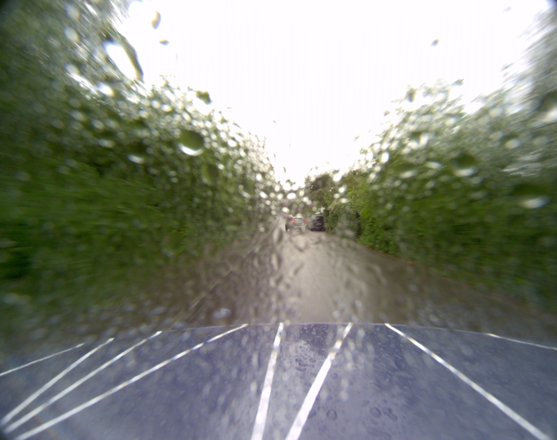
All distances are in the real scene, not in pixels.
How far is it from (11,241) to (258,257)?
7.10 metres

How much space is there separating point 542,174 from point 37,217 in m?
7.09

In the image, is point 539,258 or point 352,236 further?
point 352,236

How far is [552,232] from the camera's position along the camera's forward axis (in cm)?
283

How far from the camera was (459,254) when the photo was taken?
449 centimetres

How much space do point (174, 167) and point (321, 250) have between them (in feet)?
22.9

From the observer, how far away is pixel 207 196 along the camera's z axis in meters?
8.21

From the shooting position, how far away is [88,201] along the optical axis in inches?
141

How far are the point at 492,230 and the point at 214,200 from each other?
7.71 meters

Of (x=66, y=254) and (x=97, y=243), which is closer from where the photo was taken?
(x=66, y=254)

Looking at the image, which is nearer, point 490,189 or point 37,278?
point 37,278

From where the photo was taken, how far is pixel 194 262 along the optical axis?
7.11 metres

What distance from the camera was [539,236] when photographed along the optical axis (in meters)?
2.91

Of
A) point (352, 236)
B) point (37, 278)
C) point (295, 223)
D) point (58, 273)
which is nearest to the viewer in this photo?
point (37, 278)

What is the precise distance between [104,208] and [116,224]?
0.48m

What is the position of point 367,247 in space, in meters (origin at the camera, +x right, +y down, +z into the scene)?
(4.10, 1.27, 9.36)

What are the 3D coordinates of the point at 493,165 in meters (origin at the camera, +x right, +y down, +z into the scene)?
(4.13, -1.03, 3.84)

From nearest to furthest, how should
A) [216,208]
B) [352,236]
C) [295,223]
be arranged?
[216,208], [352,236], [295,223]

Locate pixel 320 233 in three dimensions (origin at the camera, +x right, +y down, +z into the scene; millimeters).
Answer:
(3987, 1272, 19124)

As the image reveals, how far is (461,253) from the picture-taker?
4385 millimetres

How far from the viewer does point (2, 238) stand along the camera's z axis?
219cm

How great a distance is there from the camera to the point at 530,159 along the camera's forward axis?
3440 mm

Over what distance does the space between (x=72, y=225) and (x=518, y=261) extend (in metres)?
7.03
